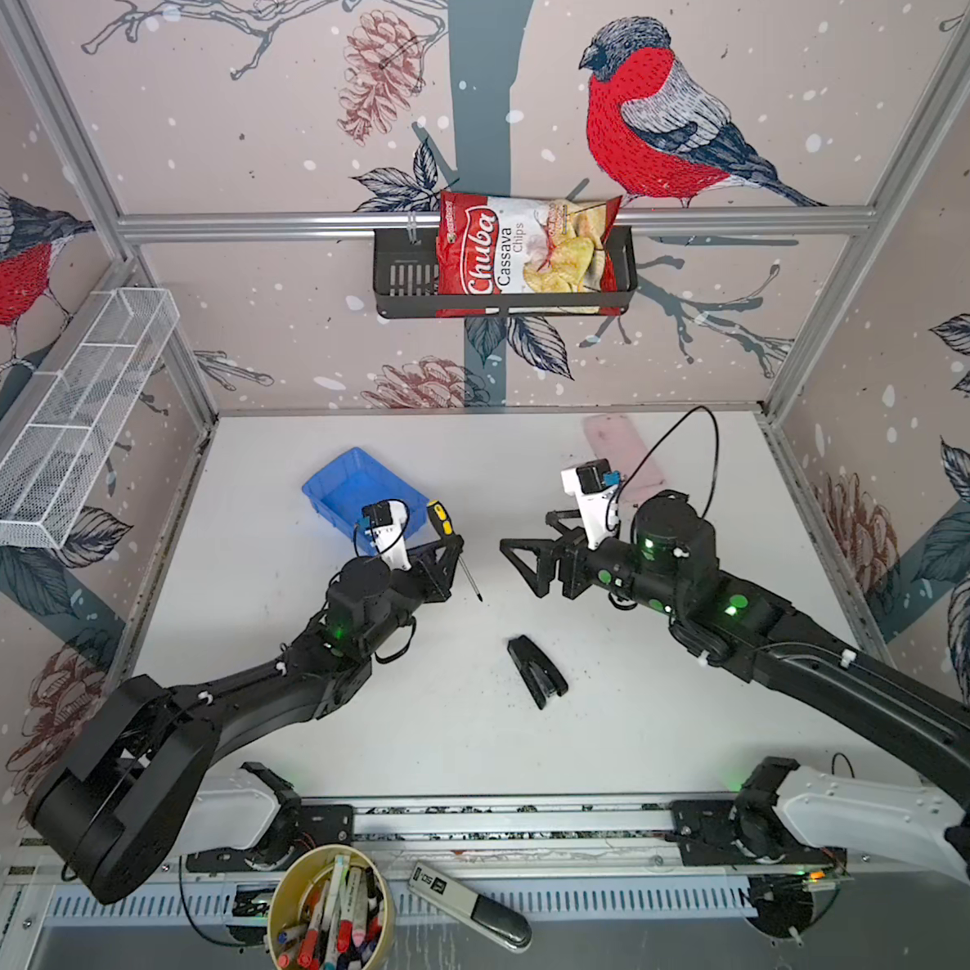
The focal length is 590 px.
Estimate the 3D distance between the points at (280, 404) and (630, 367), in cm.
73.4
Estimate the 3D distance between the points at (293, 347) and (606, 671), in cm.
81.0
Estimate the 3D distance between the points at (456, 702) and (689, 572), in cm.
45.2
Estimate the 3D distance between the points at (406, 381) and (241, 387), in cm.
34.1
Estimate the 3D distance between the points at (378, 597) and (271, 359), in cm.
70.5
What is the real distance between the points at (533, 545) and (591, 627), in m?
0.35
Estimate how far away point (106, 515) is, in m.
0.95
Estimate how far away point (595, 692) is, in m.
0.87
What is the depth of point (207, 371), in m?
1.20
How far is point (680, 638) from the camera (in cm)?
56.4
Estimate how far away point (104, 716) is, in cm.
45.3
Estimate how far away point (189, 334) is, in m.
1.12
